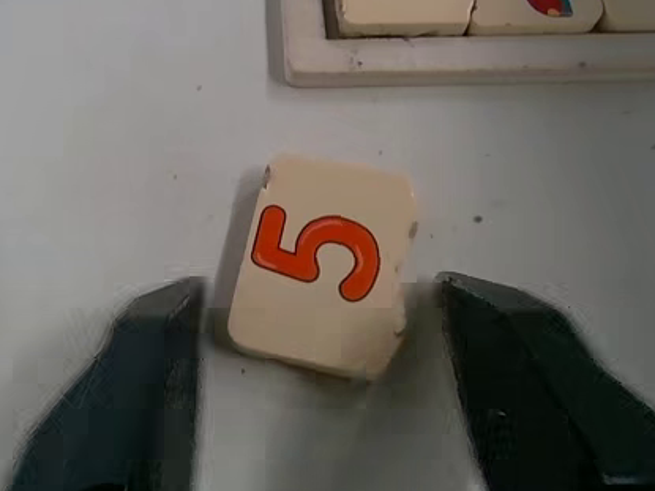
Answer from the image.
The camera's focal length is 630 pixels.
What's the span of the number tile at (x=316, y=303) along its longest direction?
about 36 mm
